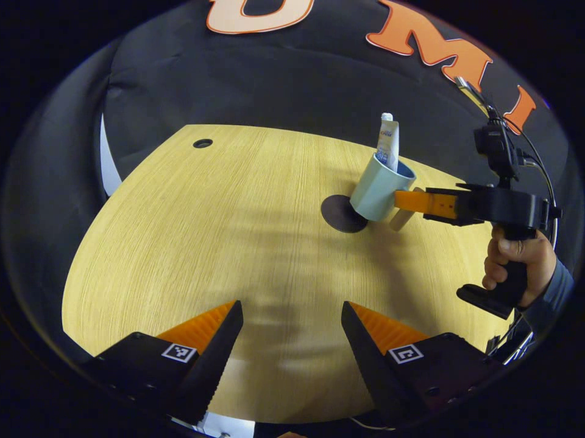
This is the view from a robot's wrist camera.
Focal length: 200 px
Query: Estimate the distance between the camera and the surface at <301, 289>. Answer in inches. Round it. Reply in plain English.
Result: Somewhere near 9 in.
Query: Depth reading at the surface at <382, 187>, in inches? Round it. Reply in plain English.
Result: 10 in, roughly.
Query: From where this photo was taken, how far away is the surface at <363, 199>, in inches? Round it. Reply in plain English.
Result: About 11 in.
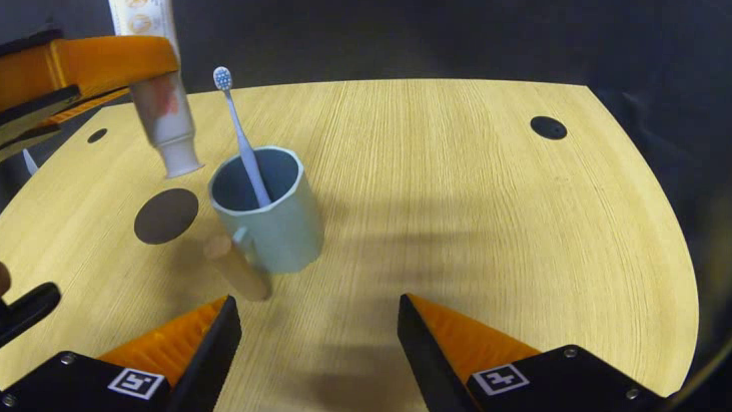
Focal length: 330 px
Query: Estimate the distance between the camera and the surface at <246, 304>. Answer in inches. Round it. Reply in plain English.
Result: Somewhere near 10 in.
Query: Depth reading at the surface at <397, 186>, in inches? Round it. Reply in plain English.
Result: 13 in, roughly.
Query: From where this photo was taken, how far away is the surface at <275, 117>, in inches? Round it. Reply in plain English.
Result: About 18 in.
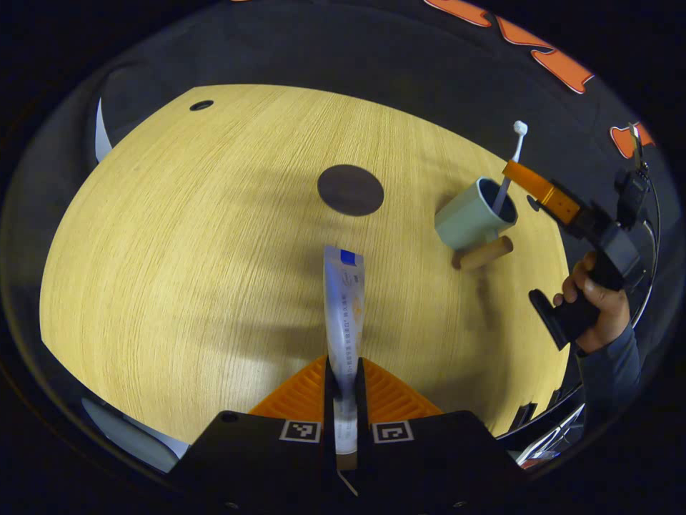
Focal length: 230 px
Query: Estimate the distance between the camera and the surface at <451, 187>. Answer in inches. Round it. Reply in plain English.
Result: Somewhere near 14 in.
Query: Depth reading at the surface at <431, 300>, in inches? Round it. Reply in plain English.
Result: 10 in, roughly.
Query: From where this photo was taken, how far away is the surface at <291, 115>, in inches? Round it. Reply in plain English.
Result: About 13 in.
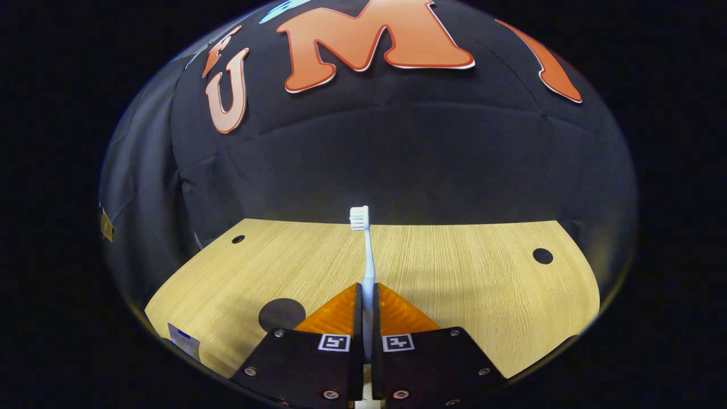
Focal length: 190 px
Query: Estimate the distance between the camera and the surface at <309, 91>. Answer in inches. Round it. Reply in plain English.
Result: Somewhere near 11 in.
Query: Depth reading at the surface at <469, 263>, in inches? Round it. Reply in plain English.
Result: 11 in, roughly.
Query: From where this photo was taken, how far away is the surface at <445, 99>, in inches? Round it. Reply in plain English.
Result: About 9 in.
